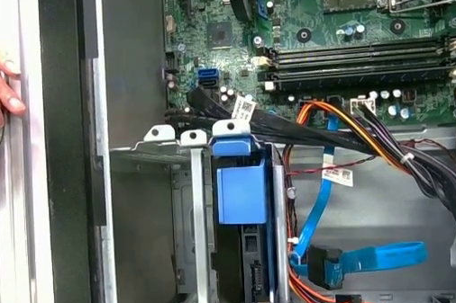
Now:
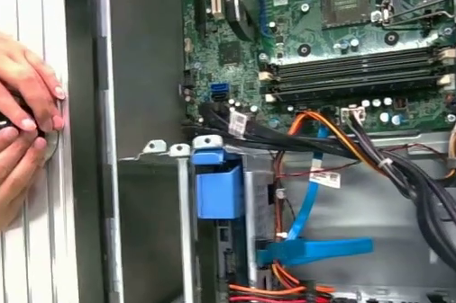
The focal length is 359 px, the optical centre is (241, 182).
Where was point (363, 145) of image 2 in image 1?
[382, 138]
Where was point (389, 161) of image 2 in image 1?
[411, 156]
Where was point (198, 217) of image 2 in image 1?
[219, 220]
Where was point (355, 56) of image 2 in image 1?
[360, 43]
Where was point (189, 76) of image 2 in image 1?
[173, 60]
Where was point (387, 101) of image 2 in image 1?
[395, 92]
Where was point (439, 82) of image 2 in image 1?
[452, 73]
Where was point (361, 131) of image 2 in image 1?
[378, 123]
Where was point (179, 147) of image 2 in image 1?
[193, 135]
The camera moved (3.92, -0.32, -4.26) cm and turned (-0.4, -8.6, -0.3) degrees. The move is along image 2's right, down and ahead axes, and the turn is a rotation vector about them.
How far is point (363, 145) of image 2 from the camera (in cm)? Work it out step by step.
In image 1: (382, 138)
Lens distortion: small
Corrected for the turn = (382, 138) rotated by (0.4, 8.6, 0.3) degrees = (449, 133)
Parallax in x = 449 − 363 = 86 px
Pixels from centre = 449 − 241 = 208 px
Depth = (focal length × move right − pixels from centre × move ahead) ÷ parallax = (359 × 3.92 − 208 × (-4.26)) ÷ 86 = (1407.28 − (-886.08)) ÷ 86 = 2293.36 ÷ 86 = 26.7 cm
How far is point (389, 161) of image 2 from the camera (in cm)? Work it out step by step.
In image 1: (411, 156)
Lens distortion: small
Corrected for the turn = (411, 156) rotated by (0.4, 8.6, 0.3) degrees = (483, 152)
Parallax in x = 483 − 389 = 94 px
Pixels from centre = 483 − 241 = 242 px
Depth = (focal length × move right − pixels from centre × move ahead) ÷ parallax = (359 × 3.92 − 242 × (-4.26)) ÷ 94 = (1407.28 − (-1030.92)) ÷ 94 = 2438.2 ÷ 94 = 25.9 cm
